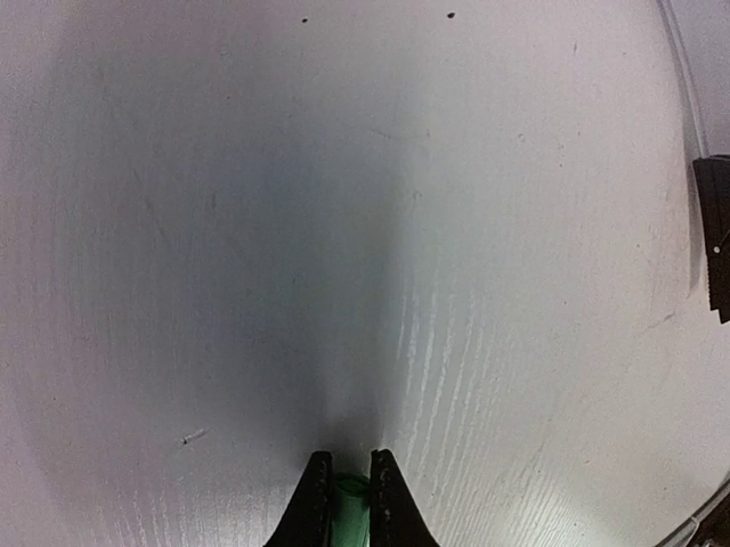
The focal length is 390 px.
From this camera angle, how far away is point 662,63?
0.109 metres

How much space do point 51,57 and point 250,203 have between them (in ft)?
0.194

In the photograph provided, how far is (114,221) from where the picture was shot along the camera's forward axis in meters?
0.071

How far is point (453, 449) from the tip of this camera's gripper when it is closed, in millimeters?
34

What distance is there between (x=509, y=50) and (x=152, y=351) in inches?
4.63

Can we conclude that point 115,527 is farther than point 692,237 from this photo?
No

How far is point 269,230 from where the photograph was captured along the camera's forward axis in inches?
3.18

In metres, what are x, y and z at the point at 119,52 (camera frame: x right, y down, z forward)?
(-0.050, -0.046, 0.064)

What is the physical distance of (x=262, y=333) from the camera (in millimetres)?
85

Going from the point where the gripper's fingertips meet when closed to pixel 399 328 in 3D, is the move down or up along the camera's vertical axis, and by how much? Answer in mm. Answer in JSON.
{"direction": "up", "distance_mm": 37}

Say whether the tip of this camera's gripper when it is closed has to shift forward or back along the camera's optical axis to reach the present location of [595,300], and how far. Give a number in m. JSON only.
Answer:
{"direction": "forward", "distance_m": 0.021}

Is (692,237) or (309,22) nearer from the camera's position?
(309,22)

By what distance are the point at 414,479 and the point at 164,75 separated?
0.126 metres

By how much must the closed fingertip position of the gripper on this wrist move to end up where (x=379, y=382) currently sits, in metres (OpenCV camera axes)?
(0.006, -0.022, 0.002)

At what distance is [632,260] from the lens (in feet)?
0.387

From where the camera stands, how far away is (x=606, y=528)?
0.553 feet

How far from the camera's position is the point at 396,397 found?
0.098 meters

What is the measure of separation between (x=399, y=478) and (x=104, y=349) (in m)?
0.073

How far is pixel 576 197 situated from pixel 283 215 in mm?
86

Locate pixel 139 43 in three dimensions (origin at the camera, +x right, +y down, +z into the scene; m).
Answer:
(-0.046, -0.047, 0.064)

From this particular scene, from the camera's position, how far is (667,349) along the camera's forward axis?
0.462 feet

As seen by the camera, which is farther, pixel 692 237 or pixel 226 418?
pixel 692 237

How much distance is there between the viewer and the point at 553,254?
10.5 cm

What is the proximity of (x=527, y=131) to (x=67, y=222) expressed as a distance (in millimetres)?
115

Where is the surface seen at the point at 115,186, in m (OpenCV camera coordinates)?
(-0.050, -0.017, 0.069)
